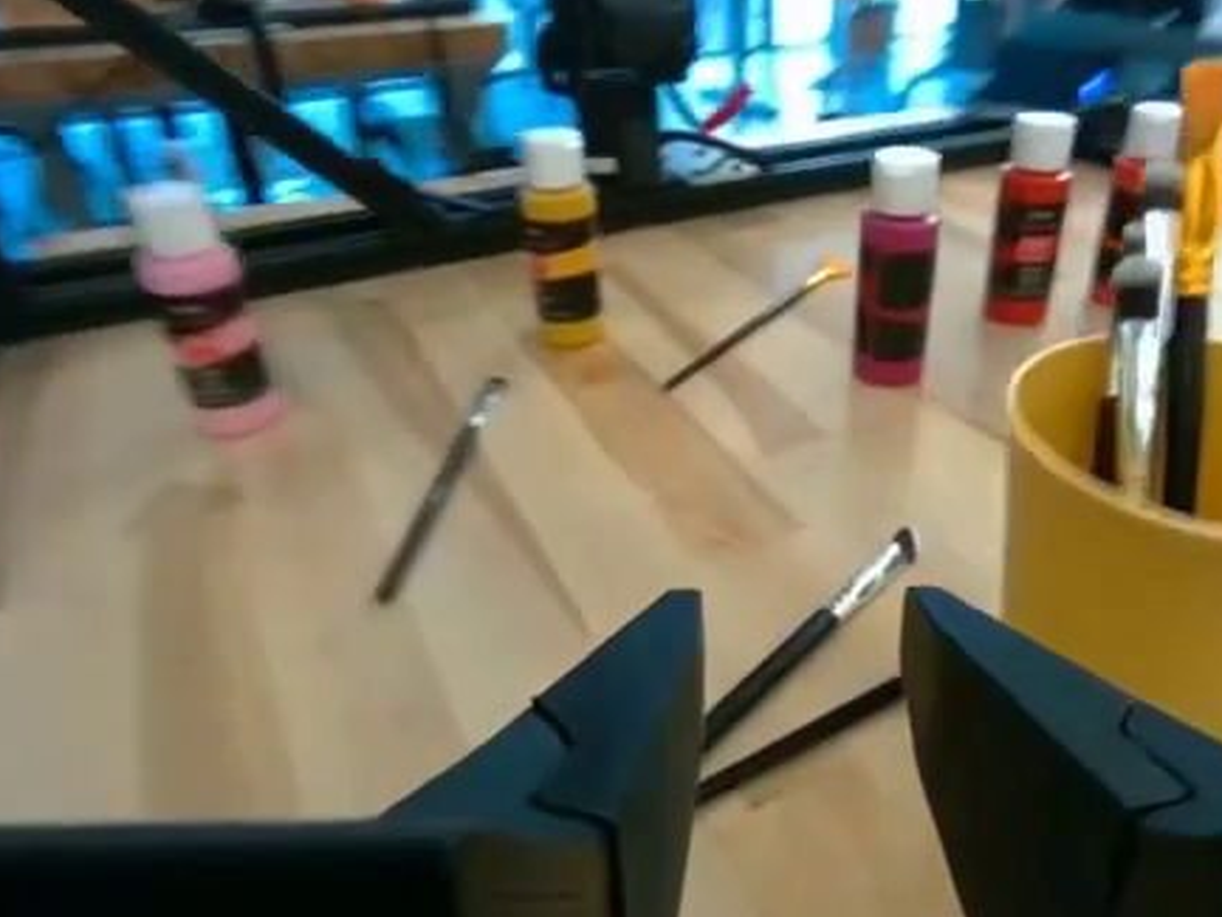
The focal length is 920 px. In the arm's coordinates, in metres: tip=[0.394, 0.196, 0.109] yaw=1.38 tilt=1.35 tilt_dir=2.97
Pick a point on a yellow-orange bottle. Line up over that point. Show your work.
Yellow-orange bottle: pixel (565, 246)
Going straight down, the gripper lands: below the image
Offset right in the image ≈ -0.096 m
Offset up in the image ≈ 0.329 m
Image right, in the arm's axes = (cos(yaw), sin(yaw)) = (cos(1.38), sin(1.38)) = (0.190, 0.982)
Image up, in the arm's axes = (-sin(yaw), cos(yaw)) = (-0.982, 0.190)
Move = offset right · image right + offset up · image up = -0.096 · (0.190, 0.982) + 0.329 · (-0.982, 0.190) = (-0.341, -0.032) m
Target = tip + move = (0.394, 0.196) + (-0.341, -0.032) = (0.053, 0.164) m
Length of the move = √((-0.341)² + (-0.032)²) = 0.342 m
Lined up to begin with (within 0.02 m)? 0.342 ≥ 0.02, so no
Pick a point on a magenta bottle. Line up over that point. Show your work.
Magenta bottle: pixel (901, 260)
Going straight down, the gripper lands: below the image
Offset right in the image ≈ 0.052 m
Offset up in the image ≈ 0.288 m
Image right, in the arm's axes = (cos(yaw), sin(yaw)) = (cos(1.38), sin(1.38)) = (0.190, 0.982)
Image up, in the arm's axes = (-sin(yaw), cos(yaw)) = (-0.982, 0.190)
Move = offset right · image right + offset up · image up = 0.052 · (0.190, 0.982) + 0.288 · (-0.982, 0.190) = (-0.273, 0.106) m
Target = tip + move = (0.394, 0.196) + (-0.273, 0.106) = (0.121, 0.302) m
Length of the move = √((-0.273)² + 0.106²) = 0.293 m
Lined up to begin with (within 0.02 m)? 0.293 ≥ 0.02, so no
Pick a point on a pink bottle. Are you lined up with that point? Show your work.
Pink bottle: pixel (204, 314)
Going straight down, the gripper lands: below the image
Offset right in the image ≈ -0.223 m
Offset up in the image ≈ 0.247 m
Image right, in the arm's axes = (cos(yaw), sin(yaw)) = (cos(1.38), sin(1.38)) = (0.190, 0.982)
Image up, in the arm's axes = (-sin(yaw), cos(yaw)) = (-0.982, 0.190)
Move = offset right · image right + offset up · image up = -0.223 · (0.190, 0.982) + 0.247 · (-0.982, 0.190) = (-0.285, -0.172) m
Target = tip + move = (0.394, 0.196) + (-0.285, -0.172) = (0.109, 0.024) m
Length of the move = √((-0.285)² + (-0.172)²) = 0.333 m
Lined up (within 0.02 m)? 0.333 ≥ 0.02, so no
